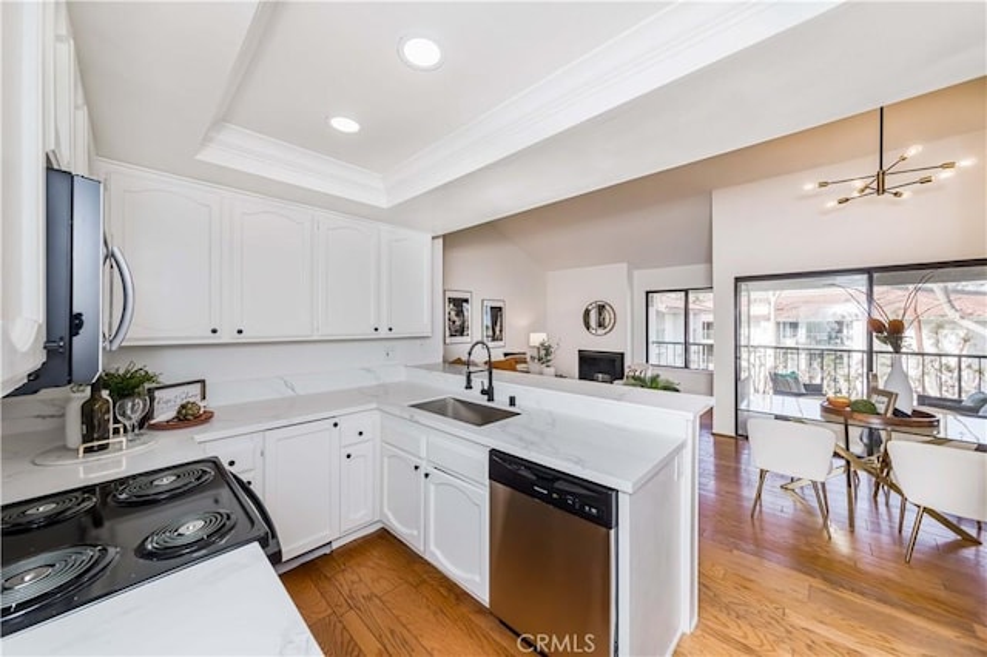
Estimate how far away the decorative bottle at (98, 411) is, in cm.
171.4
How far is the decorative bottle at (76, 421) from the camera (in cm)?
170.3
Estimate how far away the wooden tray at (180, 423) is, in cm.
204.3
